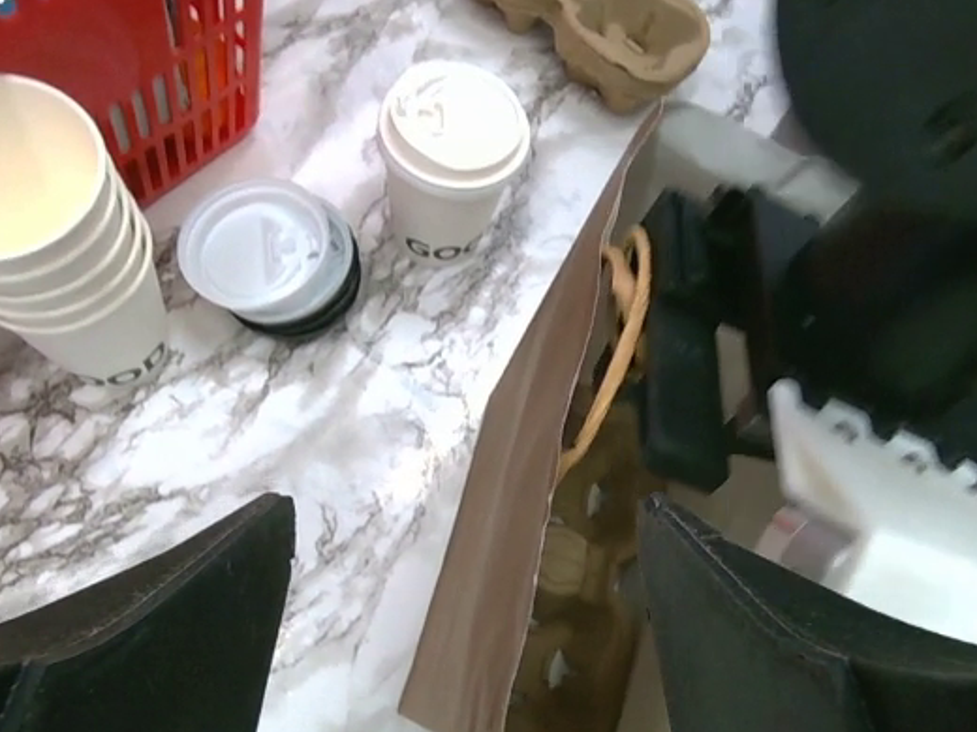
> Do you know how wide the white lid seen at 453,119 is (cm)?
8.4 cm
> The white lid seen at 453,119 or the brown pulp cup carrier seen at 632,34, farther from camera?
The brown pulp cup carrier
